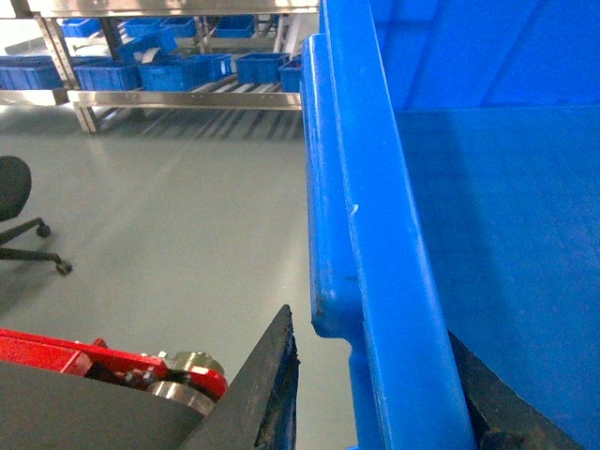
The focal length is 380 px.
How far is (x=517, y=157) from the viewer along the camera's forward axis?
29.3 centimetres

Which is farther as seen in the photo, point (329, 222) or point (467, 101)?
point (467, 101)

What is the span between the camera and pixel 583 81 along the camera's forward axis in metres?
0.287

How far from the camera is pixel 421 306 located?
0.070m

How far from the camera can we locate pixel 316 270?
8.6 centimetres

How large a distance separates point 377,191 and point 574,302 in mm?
224

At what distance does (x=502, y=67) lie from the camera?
271 millimetres

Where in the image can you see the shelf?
[187,97]

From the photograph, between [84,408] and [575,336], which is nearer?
[575,336]

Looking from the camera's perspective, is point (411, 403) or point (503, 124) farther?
point (503, 124)

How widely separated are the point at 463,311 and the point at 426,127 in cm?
14.7

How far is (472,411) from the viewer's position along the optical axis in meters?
0.067

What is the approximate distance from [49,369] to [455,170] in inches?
17.78

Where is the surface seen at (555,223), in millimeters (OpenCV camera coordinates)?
(174, -7, 266)

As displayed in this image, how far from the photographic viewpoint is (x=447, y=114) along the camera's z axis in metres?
0.303

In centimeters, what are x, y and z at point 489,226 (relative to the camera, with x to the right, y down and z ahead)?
(12.7, -0.5, 26.4)

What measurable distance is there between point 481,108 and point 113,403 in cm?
43.6

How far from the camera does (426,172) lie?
28.5cm
